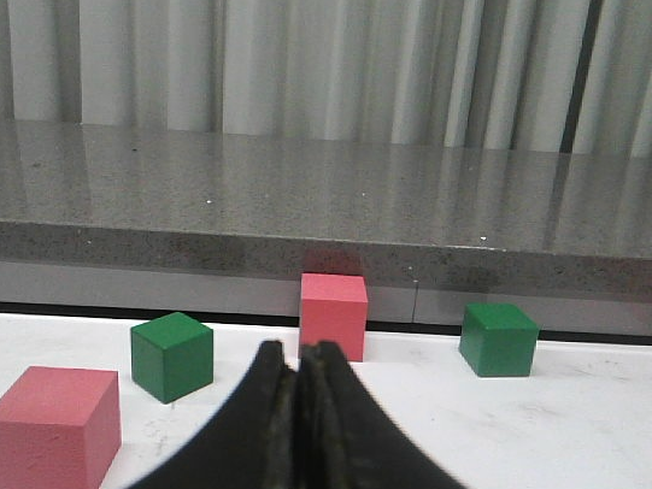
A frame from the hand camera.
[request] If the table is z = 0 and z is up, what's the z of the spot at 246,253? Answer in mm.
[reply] About 76 millimetres.
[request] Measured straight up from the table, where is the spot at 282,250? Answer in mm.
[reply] About 81 millimetres.
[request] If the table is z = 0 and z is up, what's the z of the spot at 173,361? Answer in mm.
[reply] About 34 millimetres.
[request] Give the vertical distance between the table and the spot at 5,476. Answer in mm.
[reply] About 21 millimetres.
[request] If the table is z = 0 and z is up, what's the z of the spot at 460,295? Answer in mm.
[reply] About 42 millimetres.
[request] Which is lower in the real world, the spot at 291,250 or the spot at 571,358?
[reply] The spot at 571,358.
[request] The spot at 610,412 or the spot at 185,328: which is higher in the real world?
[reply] The spot at 185,328.
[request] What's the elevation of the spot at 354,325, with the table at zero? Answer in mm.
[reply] About 37 millimetres.
